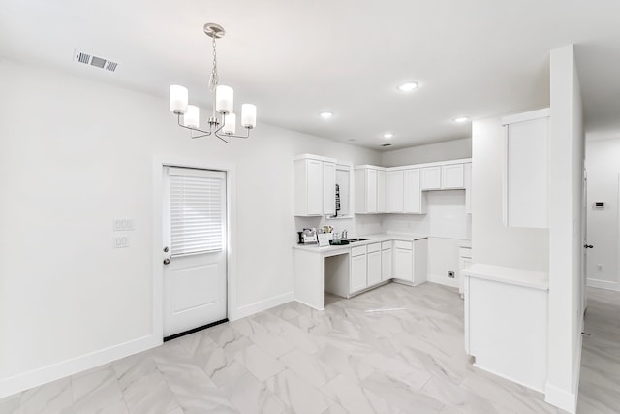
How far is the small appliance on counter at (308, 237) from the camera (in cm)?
445.5
